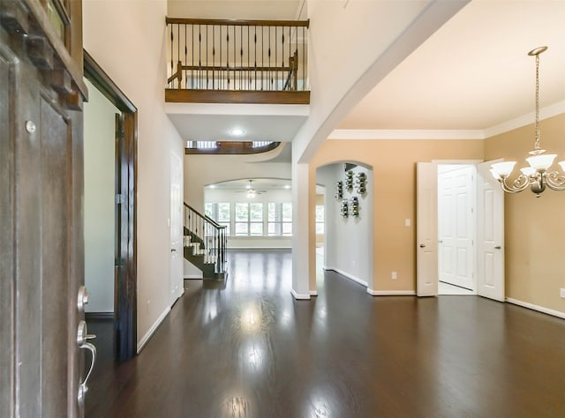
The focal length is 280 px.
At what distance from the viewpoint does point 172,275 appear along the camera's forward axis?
4148mm

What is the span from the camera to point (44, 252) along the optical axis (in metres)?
0.62

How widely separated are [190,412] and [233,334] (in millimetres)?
1256

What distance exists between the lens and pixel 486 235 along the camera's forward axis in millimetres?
4703

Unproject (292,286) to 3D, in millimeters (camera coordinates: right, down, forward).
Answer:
(179, 1364, 4938)

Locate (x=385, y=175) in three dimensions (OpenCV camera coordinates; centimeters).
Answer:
(180, -58, 489)

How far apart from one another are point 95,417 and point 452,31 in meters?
3.96

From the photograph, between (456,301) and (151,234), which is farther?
(456,301)

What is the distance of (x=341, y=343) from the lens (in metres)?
2.96

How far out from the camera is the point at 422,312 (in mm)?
3943

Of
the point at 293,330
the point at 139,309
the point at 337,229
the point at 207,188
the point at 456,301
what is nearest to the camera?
the point at 139,309

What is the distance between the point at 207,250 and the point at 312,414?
4.89m

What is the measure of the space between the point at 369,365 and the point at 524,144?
413cm

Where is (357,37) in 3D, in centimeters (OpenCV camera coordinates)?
(59, -134, 219)

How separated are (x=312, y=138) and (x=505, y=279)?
3.91m

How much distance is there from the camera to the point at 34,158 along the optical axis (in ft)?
1.88

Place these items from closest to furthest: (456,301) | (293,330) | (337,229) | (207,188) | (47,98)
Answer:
1. (47,98)
2. (293,330)
3. (456,301)
4. (337,229)
5. (207,188)

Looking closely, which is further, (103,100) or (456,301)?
(456,301)

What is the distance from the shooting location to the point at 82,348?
2.86 feet

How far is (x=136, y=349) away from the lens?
2656mm

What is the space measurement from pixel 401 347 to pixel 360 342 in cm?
40

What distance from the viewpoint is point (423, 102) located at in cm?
372

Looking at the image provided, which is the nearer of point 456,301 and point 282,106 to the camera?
point 282,106
